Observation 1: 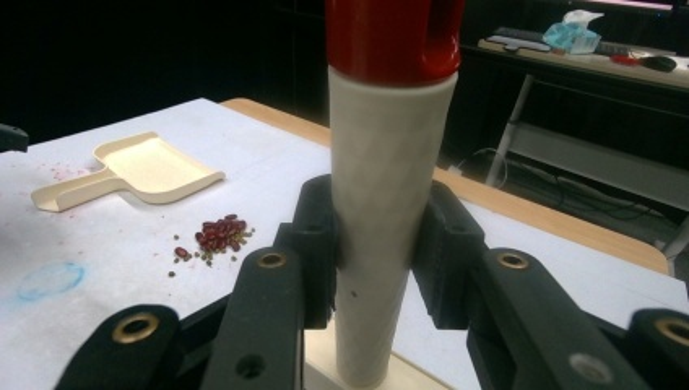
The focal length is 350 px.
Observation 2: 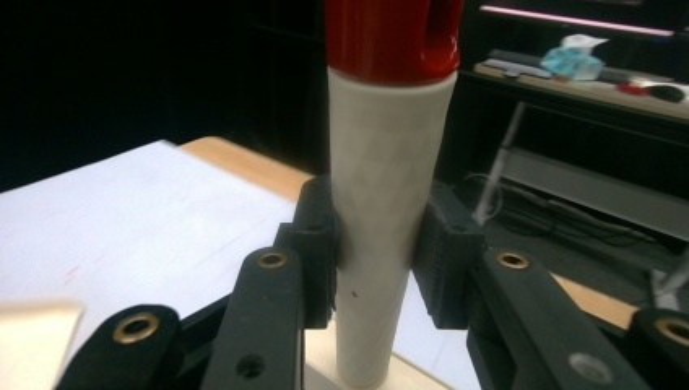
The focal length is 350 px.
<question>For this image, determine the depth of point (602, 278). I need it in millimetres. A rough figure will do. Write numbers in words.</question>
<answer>One thousand four hundred twenty-eight millimetres</answer>
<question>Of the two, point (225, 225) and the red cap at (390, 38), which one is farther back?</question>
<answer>Point (225, 225)</answer>
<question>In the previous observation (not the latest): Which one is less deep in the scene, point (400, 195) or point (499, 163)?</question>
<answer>Point (400, 195)</answer>
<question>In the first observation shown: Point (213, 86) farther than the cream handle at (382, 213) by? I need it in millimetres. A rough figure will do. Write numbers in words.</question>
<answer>One thousand three hundred fifty-nine millimetres</answer>
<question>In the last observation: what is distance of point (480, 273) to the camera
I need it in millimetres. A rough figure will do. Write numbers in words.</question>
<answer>Seventy-one millimetres</answer>
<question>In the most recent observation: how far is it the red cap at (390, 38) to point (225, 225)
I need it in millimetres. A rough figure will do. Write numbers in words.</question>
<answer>Three hundred ninety-two millimetres</answer>
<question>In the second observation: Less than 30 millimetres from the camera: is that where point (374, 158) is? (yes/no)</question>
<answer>No</answer>
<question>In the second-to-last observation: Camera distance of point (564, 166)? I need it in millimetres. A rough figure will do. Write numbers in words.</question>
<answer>One thousand five hundred forty-three millimetres</answer>
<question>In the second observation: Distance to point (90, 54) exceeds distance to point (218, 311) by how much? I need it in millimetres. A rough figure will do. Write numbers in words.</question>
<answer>Eight hundred ninety-two millimetres</answer>
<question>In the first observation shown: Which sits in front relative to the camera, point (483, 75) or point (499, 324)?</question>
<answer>Point (499, 324)</answer>
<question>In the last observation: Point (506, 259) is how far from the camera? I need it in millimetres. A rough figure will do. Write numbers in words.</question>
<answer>Seventy-two millimetres</answer>
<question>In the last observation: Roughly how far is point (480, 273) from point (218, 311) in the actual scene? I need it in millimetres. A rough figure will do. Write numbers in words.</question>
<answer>Fifty-three millimetres</answer>
